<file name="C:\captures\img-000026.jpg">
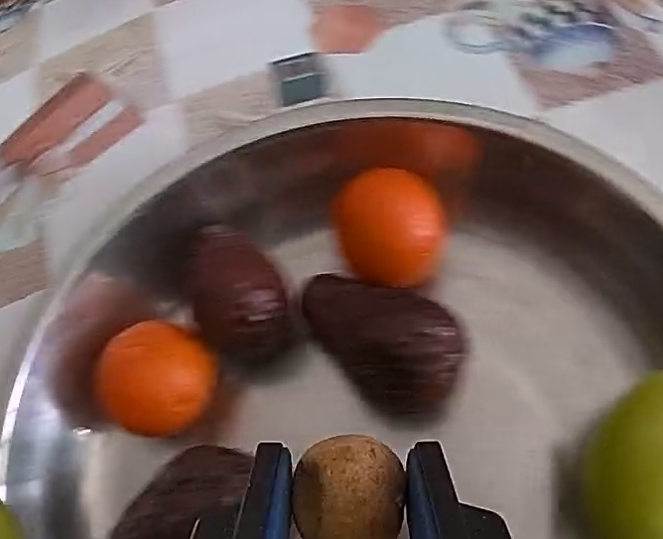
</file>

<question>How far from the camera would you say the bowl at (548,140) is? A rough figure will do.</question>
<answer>18cm</answer>
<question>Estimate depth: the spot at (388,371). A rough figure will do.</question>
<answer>16cm</answer>
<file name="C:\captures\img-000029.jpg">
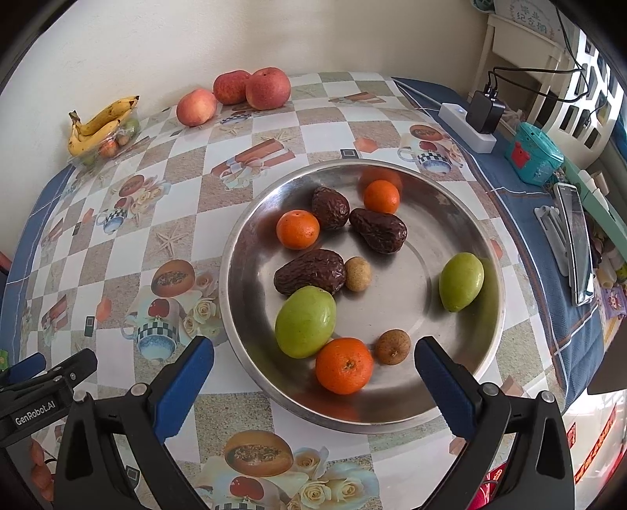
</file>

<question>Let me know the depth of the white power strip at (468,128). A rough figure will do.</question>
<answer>28cm</answer>
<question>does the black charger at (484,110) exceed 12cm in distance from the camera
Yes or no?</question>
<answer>yes</answer>
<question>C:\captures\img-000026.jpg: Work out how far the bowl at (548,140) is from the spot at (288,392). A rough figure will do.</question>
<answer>11cm</answer>
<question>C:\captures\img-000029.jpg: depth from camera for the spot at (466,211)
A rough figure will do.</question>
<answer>19cm</answer>
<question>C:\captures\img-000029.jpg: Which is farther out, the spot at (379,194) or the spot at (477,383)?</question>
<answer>the spot at (379,194)</answer>
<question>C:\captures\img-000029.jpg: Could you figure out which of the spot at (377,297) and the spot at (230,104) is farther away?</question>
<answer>the spot at (230,104)</answer>
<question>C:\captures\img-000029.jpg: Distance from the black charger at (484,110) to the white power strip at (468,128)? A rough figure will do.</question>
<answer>5cm</answer>
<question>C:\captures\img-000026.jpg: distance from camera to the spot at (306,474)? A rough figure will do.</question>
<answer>12cm</answer>
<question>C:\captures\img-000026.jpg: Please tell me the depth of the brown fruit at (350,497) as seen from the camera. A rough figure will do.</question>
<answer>11cm</answer>
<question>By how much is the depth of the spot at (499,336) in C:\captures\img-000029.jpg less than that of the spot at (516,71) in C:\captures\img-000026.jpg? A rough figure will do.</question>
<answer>9cm</answer>
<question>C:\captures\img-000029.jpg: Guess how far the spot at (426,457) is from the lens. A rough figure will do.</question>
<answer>13cm</answer>
